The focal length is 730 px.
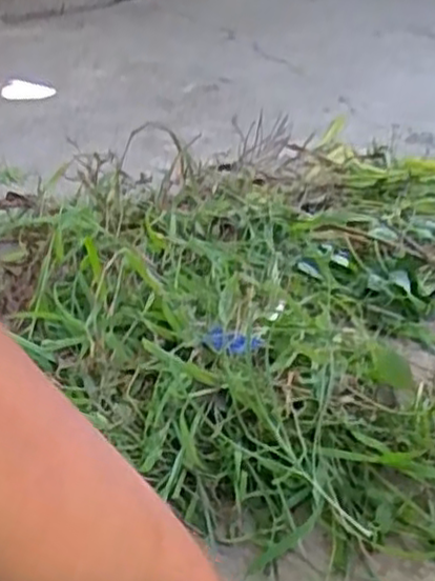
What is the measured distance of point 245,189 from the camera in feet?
3.938

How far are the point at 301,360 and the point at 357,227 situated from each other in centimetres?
39.3

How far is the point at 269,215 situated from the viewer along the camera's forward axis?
1.023 metres

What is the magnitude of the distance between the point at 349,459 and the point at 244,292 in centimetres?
25.4

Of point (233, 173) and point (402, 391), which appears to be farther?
point (233, 173)

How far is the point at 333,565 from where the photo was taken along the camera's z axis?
24.68 inches

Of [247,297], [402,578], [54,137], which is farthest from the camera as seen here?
[54,137]

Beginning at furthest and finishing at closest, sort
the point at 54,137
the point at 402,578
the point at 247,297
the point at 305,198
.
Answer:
the point at 54,137 > the point at 305,198 > the point at 247,297 > the point at 402,578

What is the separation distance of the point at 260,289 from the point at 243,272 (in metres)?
0.043

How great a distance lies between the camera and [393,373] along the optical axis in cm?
74.9

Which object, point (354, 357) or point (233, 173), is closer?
point (354, 357)

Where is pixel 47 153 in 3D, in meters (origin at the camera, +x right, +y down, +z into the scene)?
(-0.354, -0.284, 1.537)

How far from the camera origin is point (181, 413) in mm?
672

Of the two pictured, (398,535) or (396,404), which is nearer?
(398,535)

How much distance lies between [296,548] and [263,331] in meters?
0.229

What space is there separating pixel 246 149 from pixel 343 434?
75.4 cm

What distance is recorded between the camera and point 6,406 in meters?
0.234

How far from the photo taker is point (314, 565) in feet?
2.066

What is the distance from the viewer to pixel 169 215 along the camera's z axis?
99.5cm

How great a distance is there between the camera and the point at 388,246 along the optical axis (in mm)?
1090

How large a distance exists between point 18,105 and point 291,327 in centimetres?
121.0

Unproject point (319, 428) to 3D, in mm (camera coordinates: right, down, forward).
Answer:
(96, 129, 676)

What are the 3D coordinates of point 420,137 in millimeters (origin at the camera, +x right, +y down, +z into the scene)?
(425, -317, 1605)
